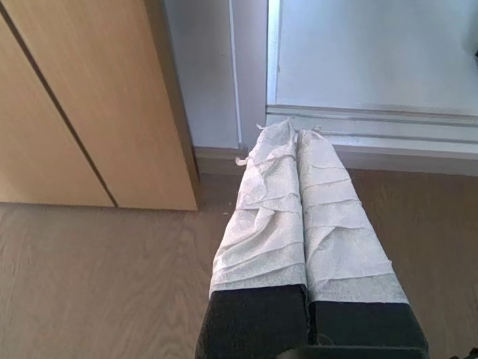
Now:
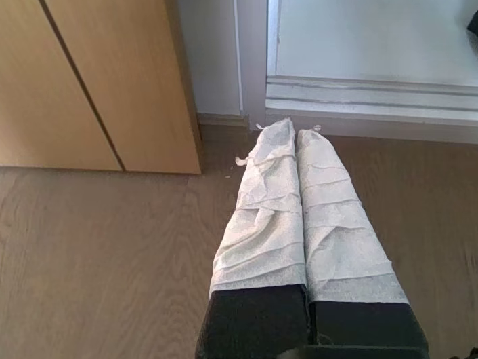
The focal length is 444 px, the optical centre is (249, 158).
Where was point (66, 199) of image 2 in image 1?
[55, 237]
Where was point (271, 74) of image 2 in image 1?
[271, 104]
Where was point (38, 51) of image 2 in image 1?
[21, 94]
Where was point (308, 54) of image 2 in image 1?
[309, 82]
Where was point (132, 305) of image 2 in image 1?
[124, 355]
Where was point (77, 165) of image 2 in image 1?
[67, 202]
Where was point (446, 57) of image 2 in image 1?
[453, 85]
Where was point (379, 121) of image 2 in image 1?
[384, 154]
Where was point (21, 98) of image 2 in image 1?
[5, 139]
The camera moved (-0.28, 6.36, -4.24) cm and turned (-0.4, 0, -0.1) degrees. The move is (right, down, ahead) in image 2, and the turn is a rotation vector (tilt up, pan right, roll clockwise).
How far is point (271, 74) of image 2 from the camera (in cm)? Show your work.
In image 1: (271, 104)
Lens distortion: small
Without the rotation = (271, 104) rotated by (0.4, 0, 0.1) degrees = (271, 101)
Disparity in y = 101 − 74 = 27 px
Pixels from centre = 101 − 158 = -57 px
Depth = (focal length × move down − pixels from centre × move ahead) / disparity = (444 × 6.36 − (-57) × (-4.24)) / 27 = (2823.84 − 241.68) / 27 = 2582.16 / 27 = 95.6 cm
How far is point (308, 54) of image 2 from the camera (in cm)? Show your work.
In image 1: (309, 82)
Lens distortion: small
Without the rotation = (309, 82) rotated by (0.4, 0, 0.1) degrees = (309, 79)
Disparity in y = 79 − 54 = 25 px
Pixels from centre = 79 − 158 = -79 px
Depth = (focal length × move down − pixels from centre × move ahead) / disparity = (444 × 6.36 − (-79) × (-4.24)) / 25 = (2823.84 − 334.96) / 25 = 2488.88 / 25 = 99.6 cm
